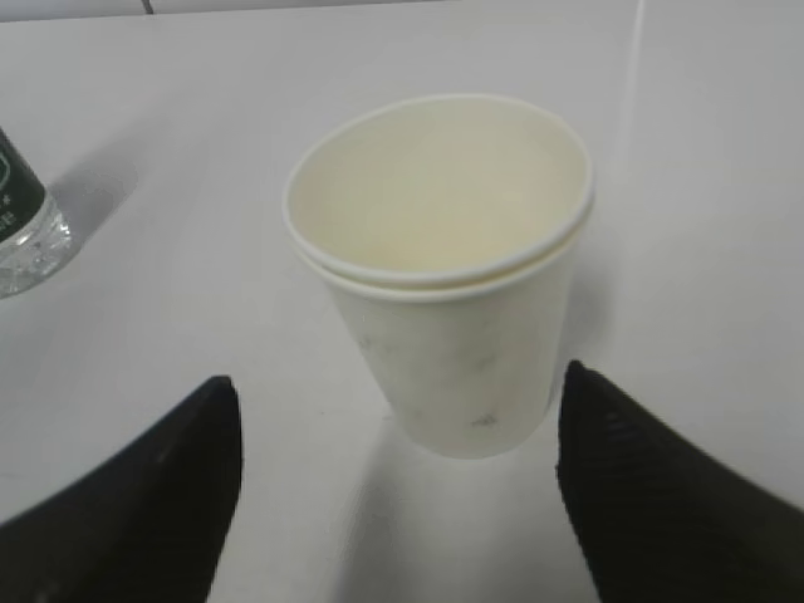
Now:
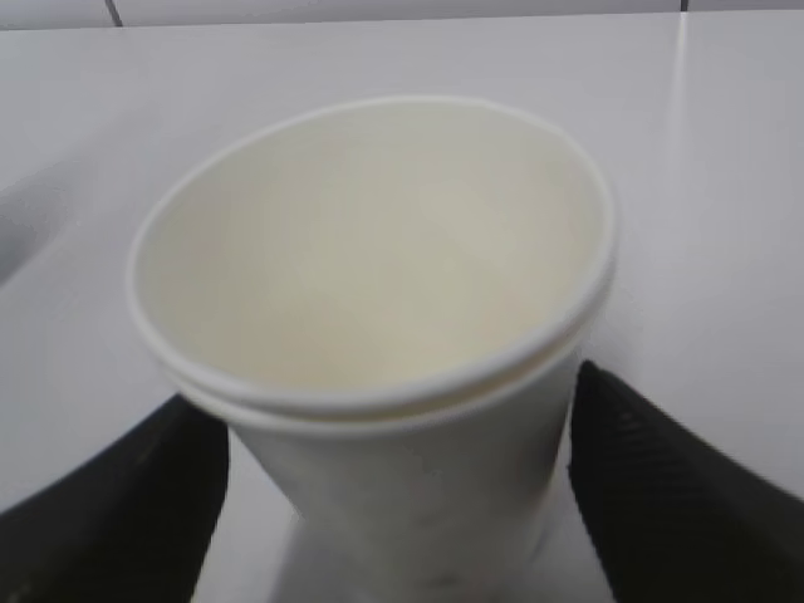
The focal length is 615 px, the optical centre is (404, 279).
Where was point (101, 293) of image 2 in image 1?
[184, 227]
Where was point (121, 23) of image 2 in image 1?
[151, 10]
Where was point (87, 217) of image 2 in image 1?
[160, 173]
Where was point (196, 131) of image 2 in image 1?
[238, 101]
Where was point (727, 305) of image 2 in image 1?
[656, 214]
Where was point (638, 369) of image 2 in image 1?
[590, 258]
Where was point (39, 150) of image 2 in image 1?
[105, 121]
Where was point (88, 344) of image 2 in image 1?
[183, 263]
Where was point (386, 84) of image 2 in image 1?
[395, 58]
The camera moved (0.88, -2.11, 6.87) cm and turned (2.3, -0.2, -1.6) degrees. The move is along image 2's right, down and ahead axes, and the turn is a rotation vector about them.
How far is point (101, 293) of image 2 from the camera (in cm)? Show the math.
Match in image 1: (184, 227)
Lens distortion: small
Without the rotation = (184, 227) rotated by (-2.3, 0.2, 1.6) degrees = (188, 246)
Disparity in x = 188 - 101 = 87 px
Pixels from centre = 188 - 404 = -216 px
Depth = (focal length · move right - pixels from centre · move ahead) / disparity = (615 · 0.88 - (-216) · 6.87) / 87 = (541.2 - (-1483.92)) / 87 = 2025.12 / 87 = 23.3 cm
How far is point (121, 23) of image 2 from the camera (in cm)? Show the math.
Match in image 1: (151, 10)
Lens distortion: small
Without the rotation = (151, 10) rotated by (-2.3, 0.2, 1.6) degrees = (165, 33)
Disparity in x = 165 - 121 = 44 px
Pixels from centre = 165 - 404 = -239 px
Depth = (focal length · move right - pixels from centre · move ahead) / disparity = (615 · 0.88 - (-239) · 6.87) / 44 = (541.2 - (-1641.93)) / 44 = 2183.13 / 44 = 49.6 cm
